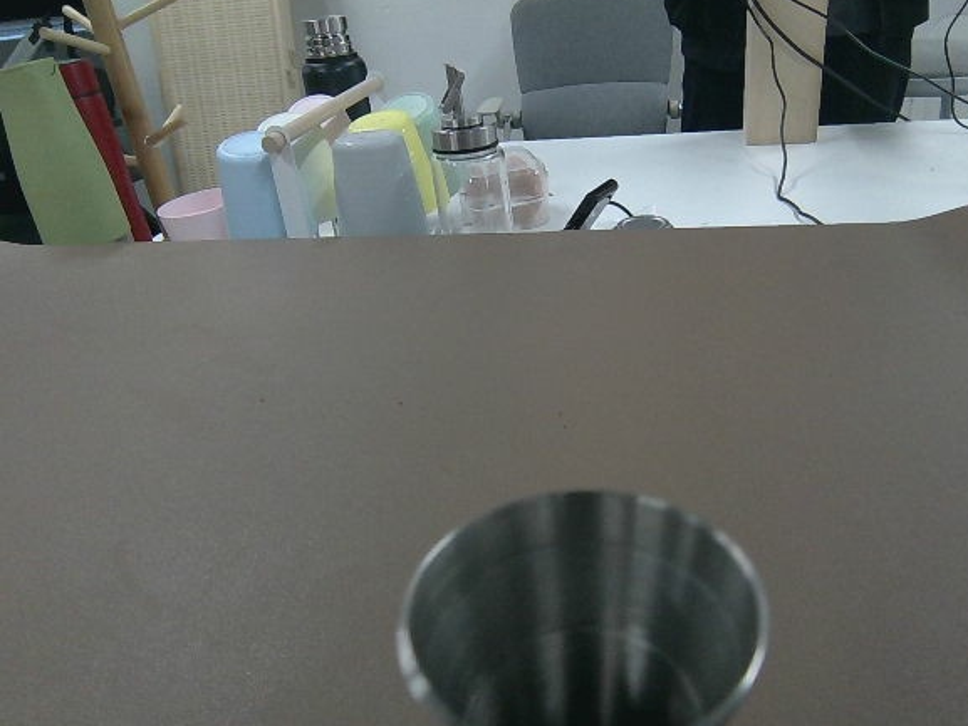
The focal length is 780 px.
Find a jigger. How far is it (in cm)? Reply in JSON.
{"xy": [582, 627], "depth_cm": 18.0}
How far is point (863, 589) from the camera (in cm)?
25.0
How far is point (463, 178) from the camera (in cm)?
60.7
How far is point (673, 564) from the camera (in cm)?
17.4
